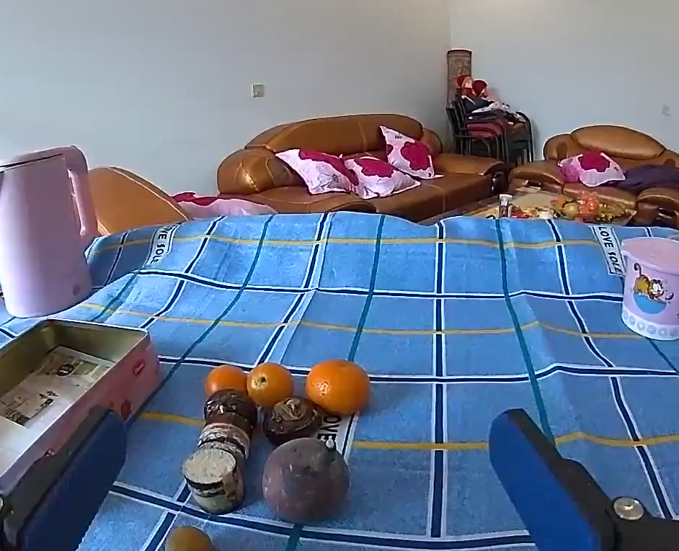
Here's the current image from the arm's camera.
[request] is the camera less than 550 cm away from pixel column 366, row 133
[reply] yes
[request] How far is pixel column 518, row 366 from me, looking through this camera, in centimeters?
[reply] I'd estimate 35.0 cm.
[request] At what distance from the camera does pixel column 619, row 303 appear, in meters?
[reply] Maybe 0.442 m.
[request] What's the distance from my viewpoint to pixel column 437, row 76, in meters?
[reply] Pixel column 437, row 76 sits about 4.095 m away.
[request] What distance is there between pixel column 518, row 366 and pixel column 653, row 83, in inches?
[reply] I'd say 162.8 in.
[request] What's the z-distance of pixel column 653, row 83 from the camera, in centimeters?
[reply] Close to 293.8 cm.
